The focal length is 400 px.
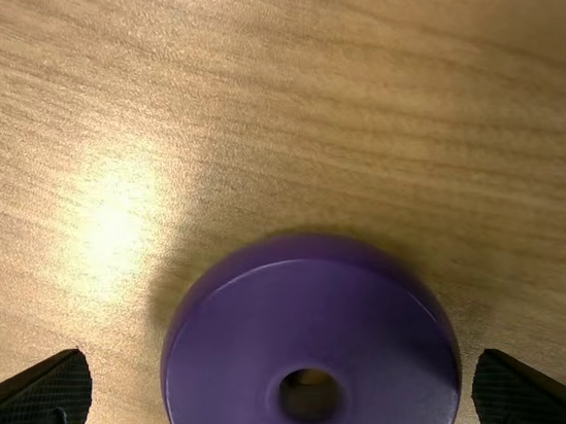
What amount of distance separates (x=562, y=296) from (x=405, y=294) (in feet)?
0.173

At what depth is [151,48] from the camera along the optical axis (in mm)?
100

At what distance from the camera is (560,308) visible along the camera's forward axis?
0.110 m

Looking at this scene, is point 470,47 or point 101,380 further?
point 101,380

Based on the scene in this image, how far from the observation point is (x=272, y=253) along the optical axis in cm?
9.4

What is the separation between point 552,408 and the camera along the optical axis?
67 millimetres

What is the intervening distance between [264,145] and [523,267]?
0.253 ft

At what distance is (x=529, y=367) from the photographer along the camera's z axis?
78 mm

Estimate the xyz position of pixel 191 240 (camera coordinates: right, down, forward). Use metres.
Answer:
(-0.025, 0.008, 0.110)

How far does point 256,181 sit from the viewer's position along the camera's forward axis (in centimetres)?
10.6

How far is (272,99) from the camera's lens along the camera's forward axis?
102 millimetres

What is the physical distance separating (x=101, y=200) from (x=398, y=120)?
81mm

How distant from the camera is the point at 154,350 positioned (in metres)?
0.116

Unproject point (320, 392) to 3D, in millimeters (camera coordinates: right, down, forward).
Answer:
(10, 49, 106)

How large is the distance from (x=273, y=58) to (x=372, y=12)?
0.085 ft
